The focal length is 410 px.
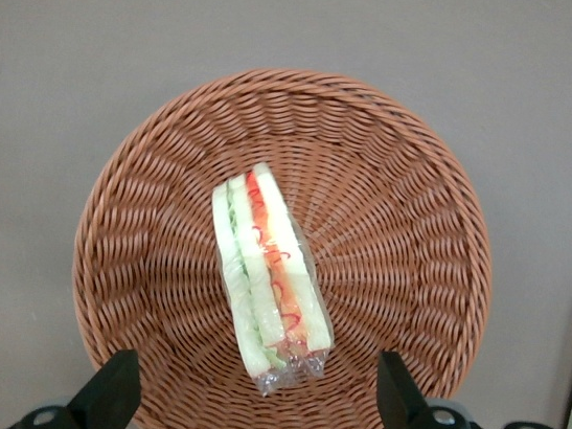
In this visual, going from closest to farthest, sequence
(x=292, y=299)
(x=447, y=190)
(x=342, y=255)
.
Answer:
1. (x=292, y=299)
2. (x=447, y=190)
3. (x=342, y=255)

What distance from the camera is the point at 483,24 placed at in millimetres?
333

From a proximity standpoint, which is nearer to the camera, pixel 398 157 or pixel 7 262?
pixel 398 157

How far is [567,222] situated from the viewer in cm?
33.9

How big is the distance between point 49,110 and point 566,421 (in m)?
0.509

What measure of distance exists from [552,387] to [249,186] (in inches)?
12.35

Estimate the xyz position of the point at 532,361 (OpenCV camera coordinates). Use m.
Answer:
(0.214, 0.127, 0.341)

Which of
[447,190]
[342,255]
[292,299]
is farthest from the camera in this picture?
[342,255]

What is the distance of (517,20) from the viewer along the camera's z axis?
333mm

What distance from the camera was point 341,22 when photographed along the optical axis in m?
0.332

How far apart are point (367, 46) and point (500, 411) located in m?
0.331

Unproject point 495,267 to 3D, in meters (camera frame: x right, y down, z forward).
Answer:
(0.178, 0.045, 0.339)

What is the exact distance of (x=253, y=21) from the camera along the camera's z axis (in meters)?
0.331

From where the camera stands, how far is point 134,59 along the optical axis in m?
0.330

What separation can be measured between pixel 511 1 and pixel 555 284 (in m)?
0.238

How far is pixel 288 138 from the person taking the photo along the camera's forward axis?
32.2 centimetres

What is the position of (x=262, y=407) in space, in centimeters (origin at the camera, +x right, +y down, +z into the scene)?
(-1.9, 15.7, 32.3)

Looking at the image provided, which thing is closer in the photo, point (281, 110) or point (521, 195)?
point (281, 110)

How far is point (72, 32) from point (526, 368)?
0.470 metres

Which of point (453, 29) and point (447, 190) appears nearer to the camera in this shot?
point (447, 190)

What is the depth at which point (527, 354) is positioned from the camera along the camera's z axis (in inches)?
13.44

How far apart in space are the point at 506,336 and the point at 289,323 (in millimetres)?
232

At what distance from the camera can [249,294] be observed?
0.231 m
